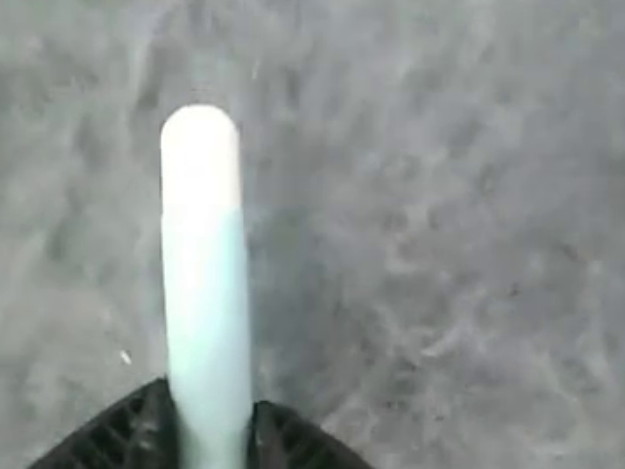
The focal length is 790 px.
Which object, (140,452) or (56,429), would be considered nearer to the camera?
(140,452)

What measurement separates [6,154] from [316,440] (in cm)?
7.1

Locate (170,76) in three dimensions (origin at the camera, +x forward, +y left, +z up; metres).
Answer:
(0.134, 0.024, 0.027)

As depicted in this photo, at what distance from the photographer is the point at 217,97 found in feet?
0.441

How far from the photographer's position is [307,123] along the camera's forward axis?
0.136 meters

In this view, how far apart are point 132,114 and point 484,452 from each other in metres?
0.087

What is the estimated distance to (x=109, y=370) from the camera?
0.451 feet

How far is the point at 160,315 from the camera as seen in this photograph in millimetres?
137

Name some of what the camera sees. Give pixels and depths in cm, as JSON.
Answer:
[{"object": "pale blue pen-like stick", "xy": [205, 272], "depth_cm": 11.5}]

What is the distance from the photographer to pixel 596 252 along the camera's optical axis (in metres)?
0.143

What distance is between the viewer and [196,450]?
0.120 meters

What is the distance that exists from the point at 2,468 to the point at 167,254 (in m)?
0.057

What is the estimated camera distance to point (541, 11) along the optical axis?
139 millimetres

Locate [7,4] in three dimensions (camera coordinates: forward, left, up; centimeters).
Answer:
(13.1, 5.0, 3.8)

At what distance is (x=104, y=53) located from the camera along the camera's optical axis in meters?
0.132

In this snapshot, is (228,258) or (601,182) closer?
(228,258)

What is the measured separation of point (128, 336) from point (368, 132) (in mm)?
55

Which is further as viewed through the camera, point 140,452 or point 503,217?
point 503,217
